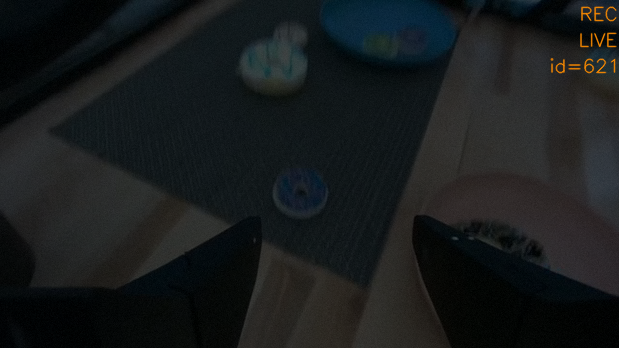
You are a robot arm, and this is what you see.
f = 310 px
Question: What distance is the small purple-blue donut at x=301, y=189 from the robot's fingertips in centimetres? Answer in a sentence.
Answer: That's about 18 centimetres.

